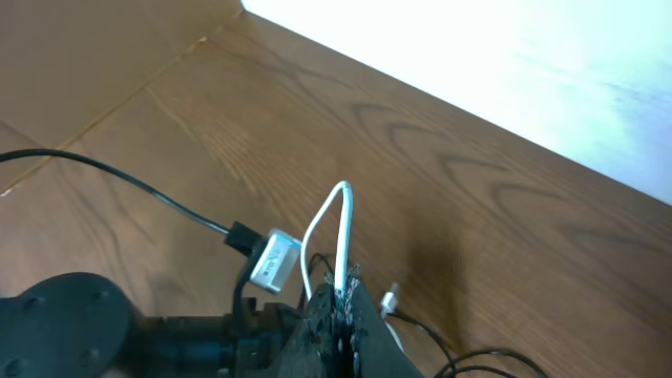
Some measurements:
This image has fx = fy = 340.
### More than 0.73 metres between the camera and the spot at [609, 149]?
no

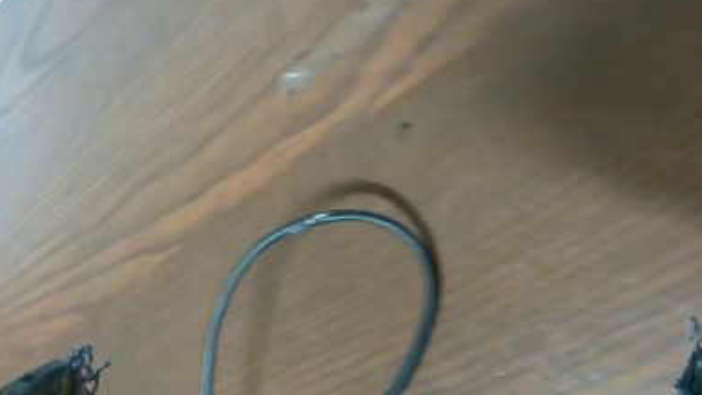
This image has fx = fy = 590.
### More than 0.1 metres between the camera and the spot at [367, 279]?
yes

